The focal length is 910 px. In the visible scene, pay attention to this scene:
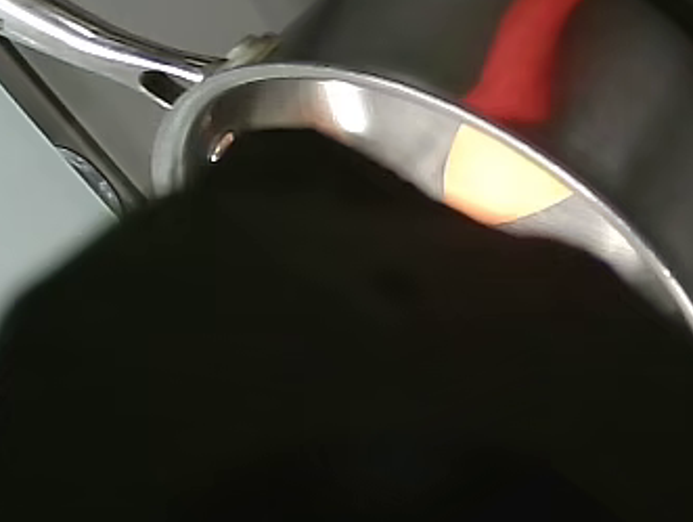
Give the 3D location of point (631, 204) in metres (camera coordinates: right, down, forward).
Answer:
(0.067, -0.014, 0.206)

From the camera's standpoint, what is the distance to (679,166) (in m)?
0.224

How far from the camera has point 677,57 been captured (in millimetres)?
243

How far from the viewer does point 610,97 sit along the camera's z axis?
0.222 m

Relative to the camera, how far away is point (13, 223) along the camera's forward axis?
529mm

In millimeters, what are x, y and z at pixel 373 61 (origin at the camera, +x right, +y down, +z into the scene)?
(6, -50, 222)

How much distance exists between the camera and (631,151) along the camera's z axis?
0.215 m

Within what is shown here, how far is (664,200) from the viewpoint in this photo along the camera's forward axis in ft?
0.703

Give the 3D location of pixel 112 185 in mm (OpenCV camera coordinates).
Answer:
(-154, -50, 578)

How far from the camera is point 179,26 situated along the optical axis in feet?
1.384

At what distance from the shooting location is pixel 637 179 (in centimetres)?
21.2

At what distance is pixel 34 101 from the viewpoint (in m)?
0.552

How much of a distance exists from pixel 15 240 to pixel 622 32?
40.7cm
